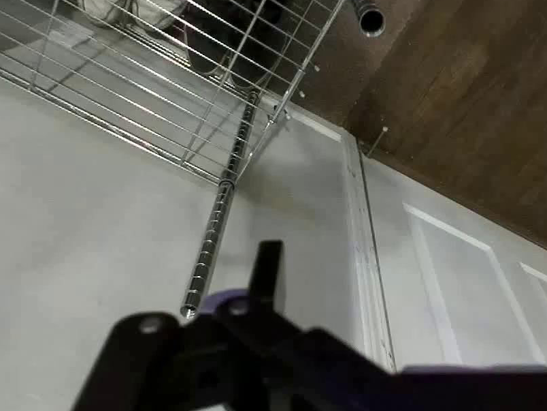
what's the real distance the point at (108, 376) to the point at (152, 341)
1 cm
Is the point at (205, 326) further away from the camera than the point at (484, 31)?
no
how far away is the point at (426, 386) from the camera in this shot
9 cm
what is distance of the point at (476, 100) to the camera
93 cm
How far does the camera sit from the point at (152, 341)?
11 cm
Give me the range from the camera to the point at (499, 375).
9 cm
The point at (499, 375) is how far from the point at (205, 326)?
6 cm
